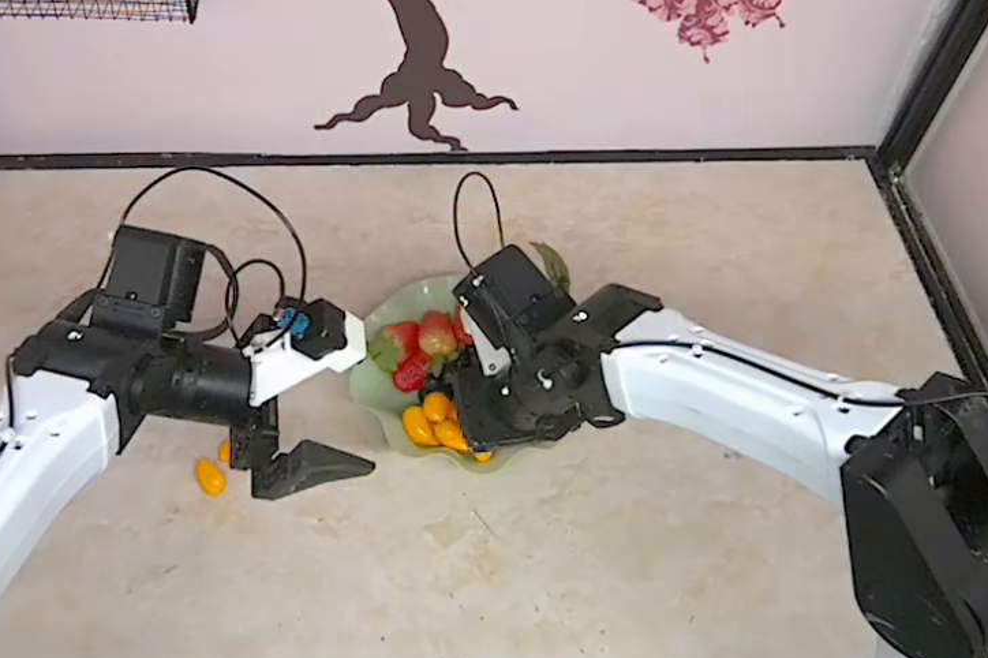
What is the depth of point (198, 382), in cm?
68.7
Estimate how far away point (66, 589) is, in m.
0.901
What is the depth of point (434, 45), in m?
1.168
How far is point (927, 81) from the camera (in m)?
1.170
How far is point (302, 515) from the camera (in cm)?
94.2
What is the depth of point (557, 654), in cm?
86.1
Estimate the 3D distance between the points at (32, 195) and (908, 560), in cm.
104.0
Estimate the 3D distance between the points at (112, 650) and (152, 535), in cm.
10.5
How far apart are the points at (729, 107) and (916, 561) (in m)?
0.844
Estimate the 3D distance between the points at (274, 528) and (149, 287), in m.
0.371
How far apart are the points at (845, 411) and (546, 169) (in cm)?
73.4
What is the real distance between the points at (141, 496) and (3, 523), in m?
0.475
